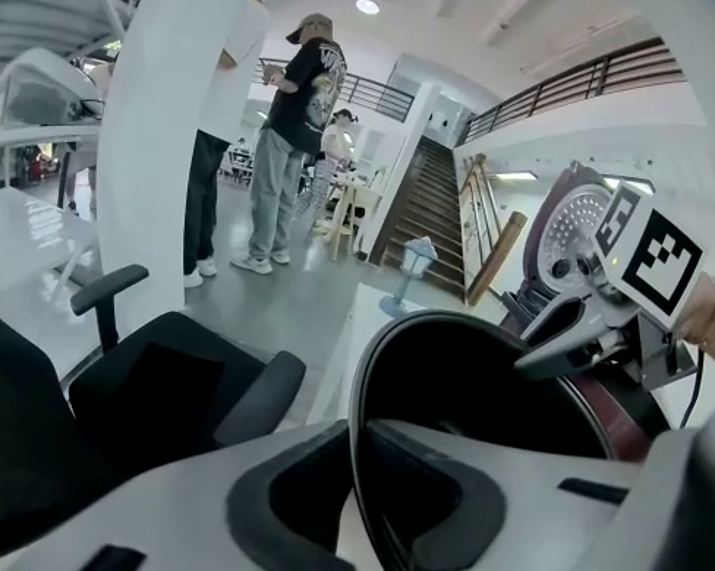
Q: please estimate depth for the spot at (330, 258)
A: about 2.22m
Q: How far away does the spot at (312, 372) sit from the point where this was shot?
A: about 0.97m
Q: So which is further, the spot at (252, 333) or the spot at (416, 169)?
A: the spot at (416, 169)
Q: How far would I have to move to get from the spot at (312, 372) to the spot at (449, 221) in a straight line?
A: about 3.32m
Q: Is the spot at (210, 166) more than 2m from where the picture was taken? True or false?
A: false
